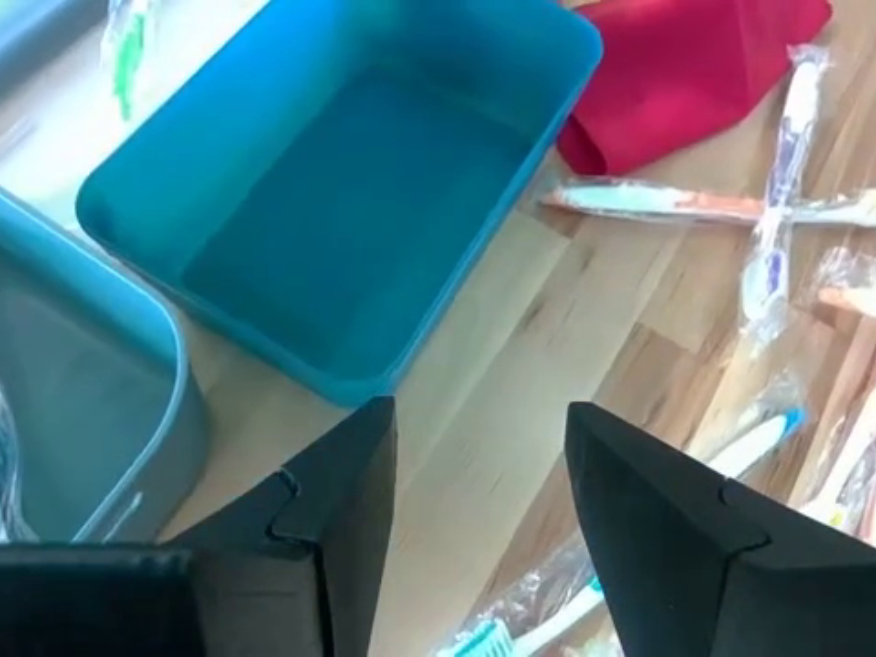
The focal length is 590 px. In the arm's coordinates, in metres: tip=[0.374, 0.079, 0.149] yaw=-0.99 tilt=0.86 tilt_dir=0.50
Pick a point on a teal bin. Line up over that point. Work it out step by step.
Teal bin: at (344, 201)
Spot straight below the gripper: (423, 551)
Gap right in the image ≈ -0.040 m
Gap up in the image ≈ 0.153 m
Image right, in the arm's axes = (cos(yaw), sin(yaw)) = (cos(-0.99), sin(-0.99)) = (0.549, -0.836)
Image up, in the arm's axes = (-sin(yaw), cos(yaw)) = (0.836, 0.549)
Move = gap right × image right + gap up × image up = -0.040 × (0.549, -0.836) + 0.153 × (0.836, 0.549) = (0.106, 0.117) m
New position = tip + move = (0.374, 0.079) + (0.106, 0.117) = (0.480, 0.196) m
Length of the move = √(0.106² + 0.117²) = 0.158 m
Lined up already (within 0.02 m)? 0.158 ≥ 0.02, so no
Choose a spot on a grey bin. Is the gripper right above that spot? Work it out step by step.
Grey bin: at (61, 420)
Spot straight below the gripper: (423, 551)
Gap right in the image ≈ -0.143 m
Gap up in the image ≈ 0.044 m
Image right, in the arm's axes = (cos(yaw), sin(yaw)) = (cos(-0.99), sin(-0.99)) = (0.549, -0.836)
Image up, in the arm's axes = (-sin(yaw), cos(yaw)) = (0.836, 0.549)
Move = gap right × image right + gap up × image up = -0.143 × (0.549, -0.836) + 0.044 × (0.836, 0.549) = (-0.042, 0.144) m
New position = tip + move = (0.374, 0.079) + (-0.042, 0.144) = (0.332, 0.223) m
Length of the move = √((-0.042)² + 0.144²) = 0.150 m
Lined up (within 0.02 m)? 0.150 ≥ 0.02, so no
